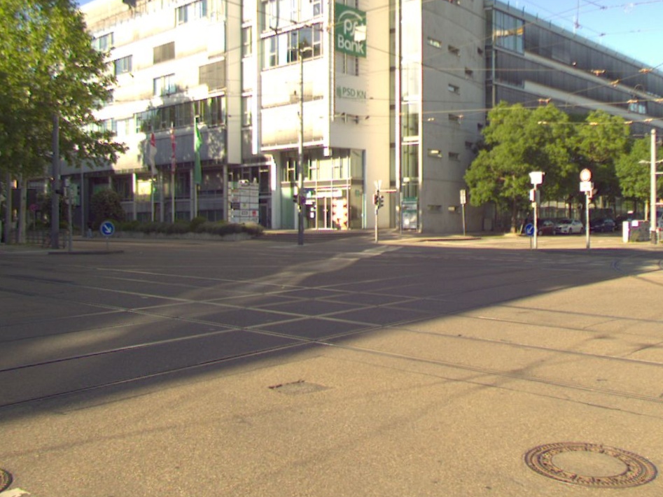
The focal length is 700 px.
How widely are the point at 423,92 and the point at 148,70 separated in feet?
110

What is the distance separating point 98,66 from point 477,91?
116 feet

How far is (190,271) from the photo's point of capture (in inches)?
773

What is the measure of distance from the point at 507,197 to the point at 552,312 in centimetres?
4942

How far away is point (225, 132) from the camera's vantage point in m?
64.5

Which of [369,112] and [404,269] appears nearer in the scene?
[404,269]

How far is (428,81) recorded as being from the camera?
54.1 metres

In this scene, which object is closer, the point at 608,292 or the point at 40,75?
the point at 608,292

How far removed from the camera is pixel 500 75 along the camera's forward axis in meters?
63.7

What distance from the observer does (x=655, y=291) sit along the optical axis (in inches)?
517

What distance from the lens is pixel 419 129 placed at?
53.5m

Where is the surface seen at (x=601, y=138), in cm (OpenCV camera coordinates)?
(2434, -959, 6134)

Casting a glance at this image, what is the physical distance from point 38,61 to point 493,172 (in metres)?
34.7

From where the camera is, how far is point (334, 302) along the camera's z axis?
11956mm

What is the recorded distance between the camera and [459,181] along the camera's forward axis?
192 feet

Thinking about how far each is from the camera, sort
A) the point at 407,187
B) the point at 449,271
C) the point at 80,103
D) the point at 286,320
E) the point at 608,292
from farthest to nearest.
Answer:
the point at 407,187 → the point at 80,103 → the point at 449,271 → the point at 608,292 → the point at 286,320

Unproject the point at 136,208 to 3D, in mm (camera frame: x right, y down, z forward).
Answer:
(-21681, -4442, 79302)

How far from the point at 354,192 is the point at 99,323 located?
181 ft

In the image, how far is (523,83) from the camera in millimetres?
66792

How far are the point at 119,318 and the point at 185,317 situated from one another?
3.26ft

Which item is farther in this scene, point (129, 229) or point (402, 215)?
point (129, 229)

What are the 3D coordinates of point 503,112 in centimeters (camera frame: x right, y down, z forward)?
(1407, -1081, 5608)

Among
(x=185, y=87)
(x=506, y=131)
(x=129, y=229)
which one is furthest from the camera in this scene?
(x=185, y=87)
